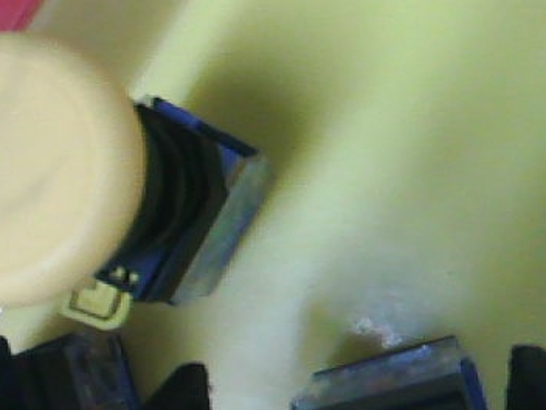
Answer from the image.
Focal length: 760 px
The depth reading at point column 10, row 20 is 16.1 centimeters.
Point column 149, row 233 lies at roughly 13.6 centimeters from the camera.
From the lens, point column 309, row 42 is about 17.9 centimeters away.
